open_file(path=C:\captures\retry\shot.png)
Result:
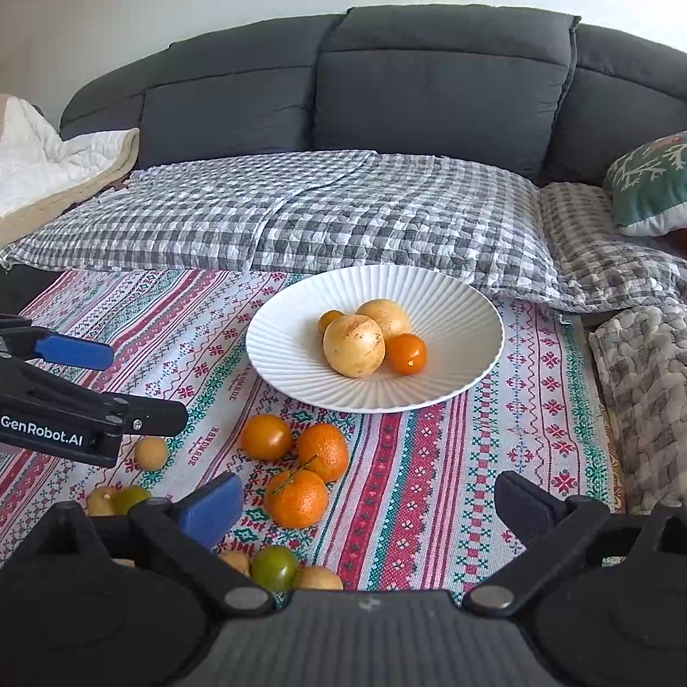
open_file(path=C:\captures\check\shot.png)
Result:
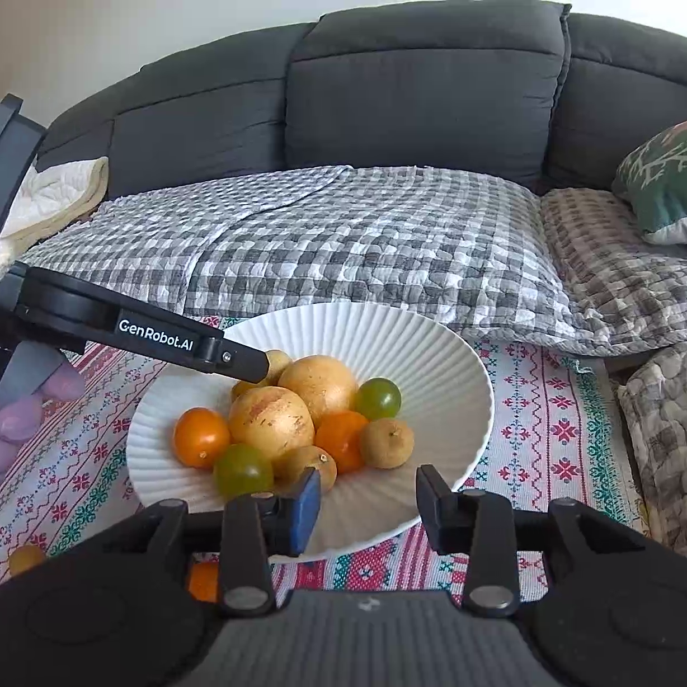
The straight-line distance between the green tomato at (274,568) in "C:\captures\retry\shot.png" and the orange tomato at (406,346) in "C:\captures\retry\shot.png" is 19.5 centimetres.
